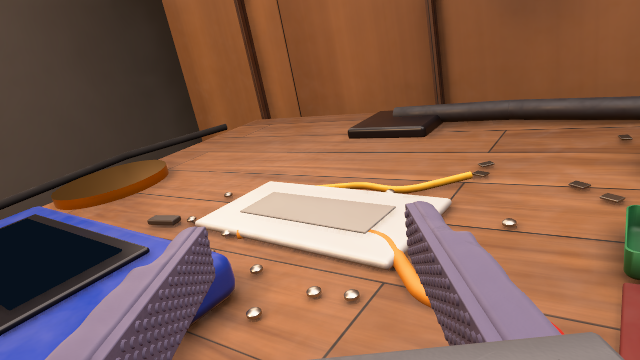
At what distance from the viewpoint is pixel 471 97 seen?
1.180 meters

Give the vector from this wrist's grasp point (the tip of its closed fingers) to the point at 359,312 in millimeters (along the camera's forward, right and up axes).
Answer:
(230, 43, -102)

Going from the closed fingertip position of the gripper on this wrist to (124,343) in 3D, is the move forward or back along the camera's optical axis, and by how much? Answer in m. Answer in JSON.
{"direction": "back", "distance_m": 0.077}

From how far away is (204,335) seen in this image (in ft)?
1.397

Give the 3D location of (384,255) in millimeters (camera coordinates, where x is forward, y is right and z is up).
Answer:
(480, 72, -84)

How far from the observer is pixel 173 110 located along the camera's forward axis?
2171 millimetres

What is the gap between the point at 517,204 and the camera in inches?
22.03

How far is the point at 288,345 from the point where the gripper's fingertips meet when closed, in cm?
24.0

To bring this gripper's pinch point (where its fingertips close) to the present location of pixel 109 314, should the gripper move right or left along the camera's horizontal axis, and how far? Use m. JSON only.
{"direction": "left", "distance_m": 0.052}

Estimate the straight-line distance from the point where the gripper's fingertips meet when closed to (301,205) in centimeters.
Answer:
47.5

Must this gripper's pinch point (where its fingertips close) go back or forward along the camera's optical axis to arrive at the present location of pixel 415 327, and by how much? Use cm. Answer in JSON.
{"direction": "forward", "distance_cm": 19.5}

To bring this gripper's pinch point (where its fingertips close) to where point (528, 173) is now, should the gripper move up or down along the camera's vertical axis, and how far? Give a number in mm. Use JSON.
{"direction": "up", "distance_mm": 36}

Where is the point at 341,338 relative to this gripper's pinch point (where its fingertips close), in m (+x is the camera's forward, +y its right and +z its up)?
(0.200, 0.024, -0.116)

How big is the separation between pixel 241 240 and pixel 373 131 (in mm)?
491

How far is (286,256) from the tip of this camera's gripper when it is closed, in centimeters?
37.1

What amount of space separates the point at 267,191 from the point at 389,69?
69.8 cm

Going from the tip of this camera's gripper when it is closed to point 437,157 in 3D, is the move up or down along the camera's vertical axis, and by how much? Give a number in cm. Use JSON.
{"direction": "up", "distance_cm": 6.8}

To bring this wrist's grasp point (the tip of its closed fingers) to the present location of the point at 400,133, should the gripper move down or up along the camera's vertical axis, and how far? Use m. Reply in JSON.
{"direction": "up", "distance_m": 0.130}

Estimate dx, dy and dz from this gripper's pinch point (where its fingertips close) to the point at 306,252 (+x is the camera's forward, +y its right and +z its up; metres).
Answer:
(0.362, -0.012, -0.066)

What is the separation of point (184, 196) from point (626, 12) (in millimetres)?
1017
